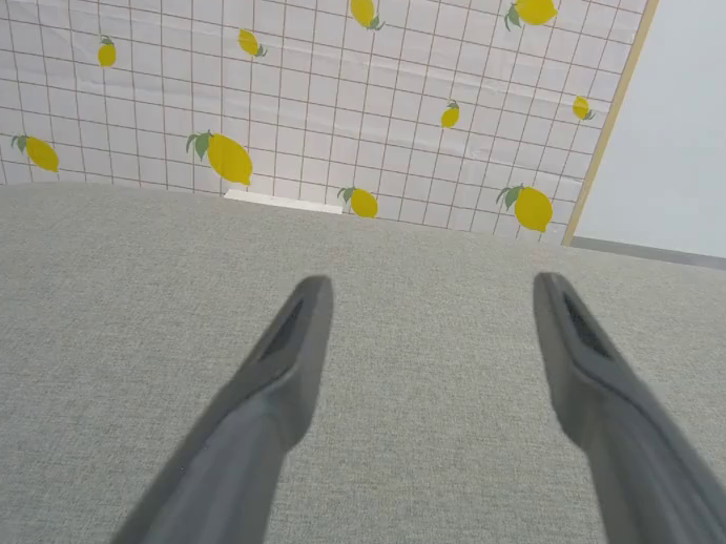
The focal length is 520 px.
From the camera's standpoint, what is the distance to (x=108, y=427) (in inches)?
9.78

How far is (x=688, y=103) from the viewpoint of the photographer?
3.281ft

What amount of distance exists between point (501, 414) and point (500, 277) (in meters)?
0.154

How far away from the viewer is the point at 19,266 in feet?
1.155

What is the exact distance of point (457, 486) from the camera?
0.238 metres

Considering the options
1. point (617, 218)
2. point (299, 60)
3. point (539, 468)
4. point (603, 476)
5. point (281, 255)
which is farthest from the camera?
point (617, 218)

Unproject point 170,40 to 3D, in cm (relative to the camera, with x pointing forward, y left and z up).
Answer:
(86.0, 31.7, 38.5)

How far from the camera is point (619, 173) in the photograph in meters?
1.088

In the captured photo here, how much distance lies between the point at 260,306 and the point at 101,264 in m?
0.117

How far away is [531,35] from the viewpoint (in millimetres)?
825

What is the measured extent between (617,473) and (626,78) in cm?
96.9

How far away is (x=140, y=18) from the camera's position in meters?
0.843

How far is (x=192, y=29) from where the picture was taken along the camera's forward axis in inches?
33.43

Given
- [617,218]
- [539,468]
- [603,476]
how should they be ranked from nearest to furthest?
[603,476] < [539,468] < [617,218]

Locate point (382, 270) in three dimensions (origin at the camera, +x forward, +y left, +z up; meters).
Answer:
(0.393, -0.016, 0.002)

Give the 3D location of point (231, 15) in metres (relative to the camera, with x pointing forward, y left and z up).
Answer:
(0.834, 0.212, 0.418)

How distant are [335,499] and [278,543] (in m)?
0.029

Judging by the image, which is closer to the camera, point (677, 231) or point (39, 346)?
point (39, 346)

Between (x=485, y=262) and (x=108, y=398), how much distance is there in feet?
0.972

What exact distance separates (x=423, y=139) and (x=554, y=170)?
257mm

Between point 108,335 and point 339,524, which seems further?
point 108,335

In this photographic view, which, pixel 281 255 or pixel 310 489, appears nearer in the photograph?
pixel 310 489

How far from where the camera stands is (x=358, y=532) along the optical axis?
218 mm
